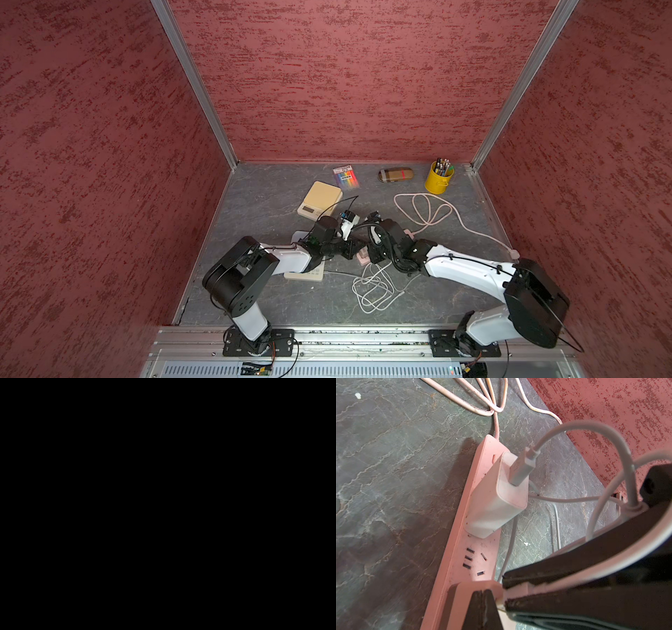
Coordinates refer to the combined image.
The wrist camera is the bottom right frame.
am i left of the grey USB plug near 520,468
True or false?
true
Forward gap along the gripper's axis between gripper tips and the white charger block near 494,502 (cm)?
approximately 4.8 cm
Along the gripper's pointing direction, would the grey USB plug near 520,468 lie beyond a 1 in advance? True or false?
true
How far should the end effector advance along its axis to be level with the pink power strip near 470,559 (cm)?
approximately 5.4 cm
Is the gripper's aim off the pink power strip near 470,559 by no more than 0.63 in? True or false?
false
